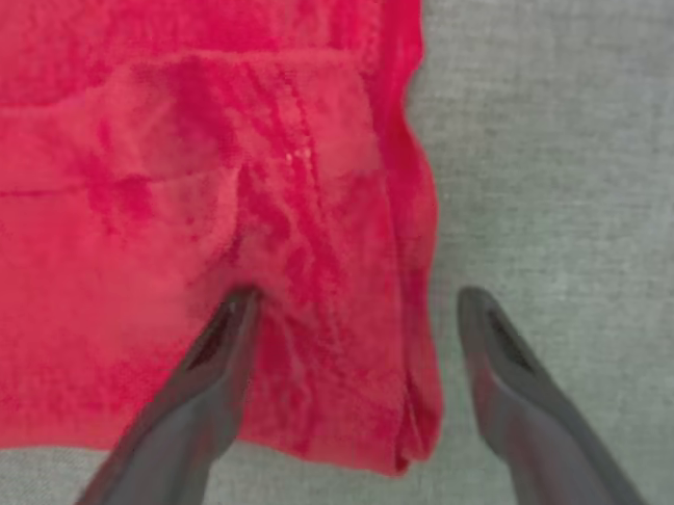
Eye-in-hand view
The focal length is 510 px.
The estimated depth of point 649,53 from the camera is 10.2 cm.
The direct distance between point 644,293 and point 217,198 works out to 9.3 cm.
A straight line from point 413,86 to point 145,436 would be 8.0 cm long.
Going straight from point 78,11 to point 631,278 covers 12.7 cm.
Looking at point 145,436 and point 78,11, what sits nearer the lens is point 145,436.
